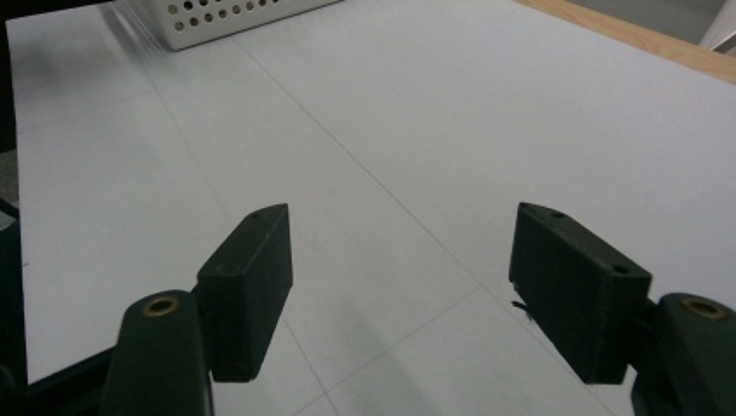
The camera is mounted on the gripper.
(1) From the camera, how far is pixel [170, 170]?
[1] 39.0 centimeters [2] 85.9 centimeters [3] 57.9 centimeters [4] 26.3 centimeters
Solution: 4
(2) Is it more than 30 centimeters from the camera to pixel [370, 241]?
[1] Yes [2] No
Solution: 2
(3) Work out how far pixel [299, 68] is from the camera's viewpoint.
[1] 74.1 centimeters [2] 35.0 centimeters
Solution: 2
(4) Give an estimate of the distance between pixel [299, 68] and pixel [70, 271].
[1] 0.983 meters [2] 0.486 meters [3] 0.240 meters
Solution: 3
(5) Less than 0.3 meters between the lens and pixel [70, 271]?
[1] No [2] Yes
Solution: 2
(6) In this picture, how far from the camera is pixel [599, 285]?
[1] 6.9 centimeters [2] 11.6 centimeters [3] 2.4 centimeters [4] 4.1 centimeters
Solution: 1
